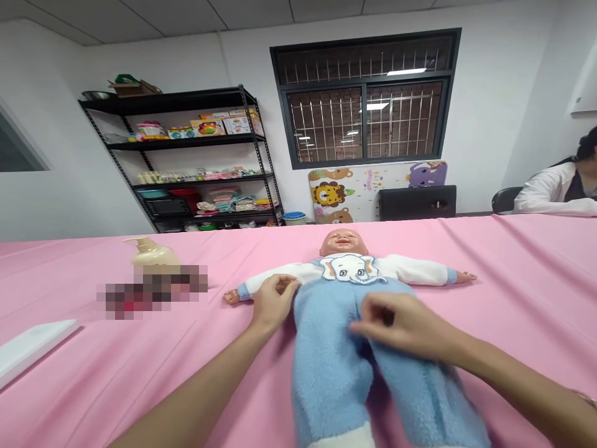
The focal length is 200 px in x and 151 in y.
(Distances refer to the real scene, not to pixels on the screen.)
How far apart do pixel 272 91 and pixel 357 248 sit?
7.647ft

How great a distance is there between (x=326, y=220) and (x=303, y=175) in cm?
73.7

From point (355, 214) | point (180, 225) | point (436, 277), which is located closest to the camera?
point (436, 277)

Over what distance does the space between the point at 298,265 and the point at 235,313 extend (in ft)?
0.536

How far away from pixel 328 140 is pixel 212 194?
1662mm

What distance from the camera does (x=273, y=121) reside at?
2041 mm

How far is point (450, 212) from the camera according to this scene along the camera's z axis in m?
2.277

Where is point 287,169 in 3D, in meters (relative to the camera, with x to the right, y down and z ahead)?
(-0.106, -0.820, 2.268)

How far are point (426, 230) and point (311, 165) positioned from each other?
1821mm

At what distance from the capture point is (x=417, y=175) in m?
2.195

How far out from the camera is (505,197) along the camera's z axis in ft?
3.470

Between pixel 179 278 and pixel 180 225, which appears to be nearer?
pixel 179 278

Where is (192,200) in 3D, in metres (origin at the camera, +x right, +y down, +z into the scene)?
(-1.266, -0.381, 2.625)

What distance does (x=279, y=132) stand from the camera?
209.1 cm

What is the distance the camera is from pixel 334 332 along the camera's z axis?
23.7cm

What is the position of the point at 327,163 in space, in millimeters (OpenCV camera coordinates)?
(345, -915, 2226)

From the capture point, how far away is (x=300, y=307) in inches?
12.47

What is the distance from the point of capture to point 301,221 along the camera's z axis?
2.405 metres

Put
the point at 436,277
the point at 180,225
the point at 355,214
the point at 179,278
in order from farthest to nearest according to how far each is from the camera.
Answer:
1. the point at 180,225
2. the point at 355,214
3. the point at 179,278
4. the point at 436,277

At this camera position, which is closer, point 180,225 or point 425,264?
point 425,264

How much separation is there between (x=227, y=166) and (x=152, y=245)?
212.0 centimetres

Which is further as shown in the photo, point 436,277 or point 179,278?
point 179,278

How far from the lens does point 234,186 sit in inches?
97.20
